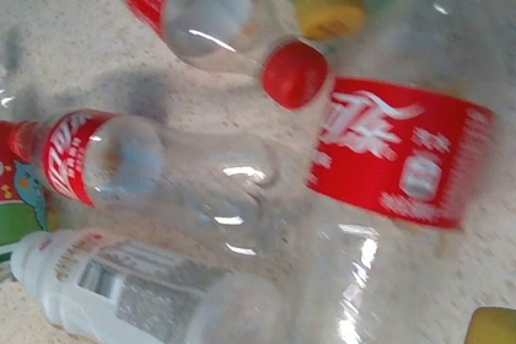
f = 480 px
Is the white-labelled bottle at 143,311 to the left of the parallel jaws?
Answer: Yes
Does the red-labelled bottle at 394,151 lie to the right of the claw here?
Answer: Yes
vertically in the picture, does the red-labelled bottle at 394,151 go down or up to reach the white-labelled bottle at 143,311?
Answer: down
